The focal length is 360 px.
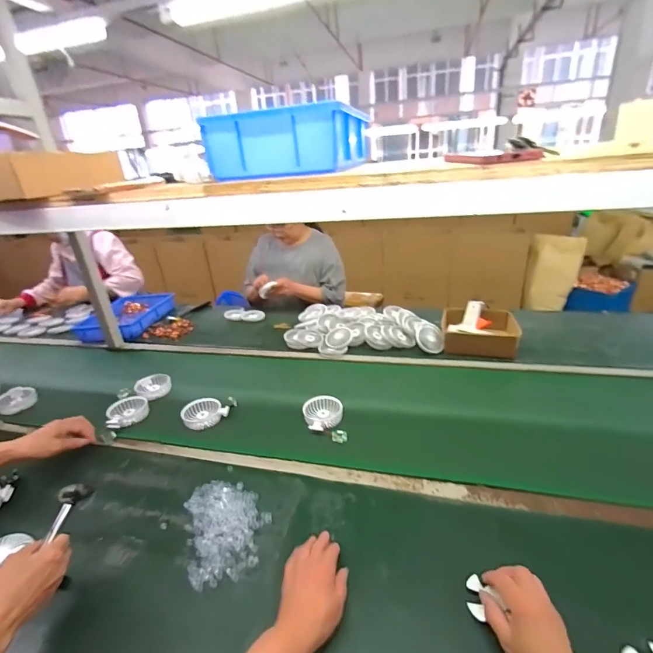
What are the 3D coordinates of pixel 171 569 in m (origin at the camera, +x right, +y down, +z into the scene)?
(-0.235, 0.369, 0.550)

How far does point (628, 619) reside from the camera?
44.1cm

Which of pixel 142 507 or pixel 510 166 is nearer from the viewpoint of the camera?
pixel 510 166

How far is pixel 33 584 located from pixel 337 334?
85.3 centimetres

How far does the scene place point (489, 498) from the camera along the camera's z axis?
0.625m

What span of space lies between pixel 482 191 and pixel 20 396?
1.242 m

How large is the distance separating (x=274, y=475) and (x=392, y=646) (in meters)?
0.332

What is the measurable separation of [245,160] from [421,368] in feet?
2.215

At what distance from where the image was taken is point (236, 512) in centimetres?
62.1

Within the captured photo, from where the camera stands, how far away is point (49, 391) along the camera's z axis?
3.442 ft

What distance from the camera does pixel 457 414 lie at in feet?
3.137

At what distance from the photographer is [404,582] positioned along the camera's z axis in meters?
0.508

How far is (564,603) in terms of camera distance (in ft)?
1.530

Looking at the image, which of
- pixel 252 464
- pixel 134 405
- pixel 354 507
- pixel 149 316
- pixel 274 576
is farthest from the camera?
pixel 149 316

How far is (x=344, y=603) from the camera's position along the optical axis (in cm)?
47.9

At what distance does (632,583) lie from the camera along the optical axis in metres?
0.458

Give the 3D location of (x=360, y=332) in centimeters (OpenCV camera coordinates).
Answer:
(10.9, 1.8, 115.9)

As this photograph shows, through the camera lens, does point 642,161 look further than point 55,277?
No

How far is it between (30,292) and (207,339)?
1.161 m

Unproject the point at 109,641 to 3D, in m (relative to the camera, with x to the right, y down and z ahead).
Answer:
(-0.291, 0.422, 0.487)

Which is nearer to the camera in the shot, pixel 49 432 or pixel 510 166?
pixel 510 166

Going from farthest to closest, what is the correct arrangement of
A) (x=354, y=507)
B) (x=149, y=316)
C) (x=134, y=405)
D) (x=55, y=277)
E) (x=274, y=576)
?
1. (x=55, y=277)
2. (x=149, y=316)
3. (x=134, y=405)
4. (x=354, y=507)
5. (x=274, y=576)

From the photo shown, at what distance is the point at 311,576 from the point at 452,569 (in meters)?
0.203
